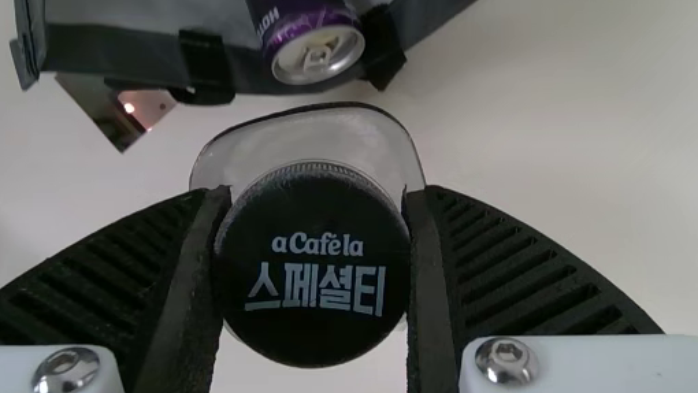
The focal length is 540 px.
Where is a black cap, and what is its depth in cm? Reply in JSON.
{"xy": [311, 266], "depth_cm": 9.7}
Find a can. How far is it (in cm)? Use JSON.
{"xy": [305, 22], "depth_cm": 27.1}
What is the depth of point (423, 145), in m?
0.345
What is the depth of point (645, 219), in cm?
33.9
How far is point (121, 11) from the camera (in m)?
0.263
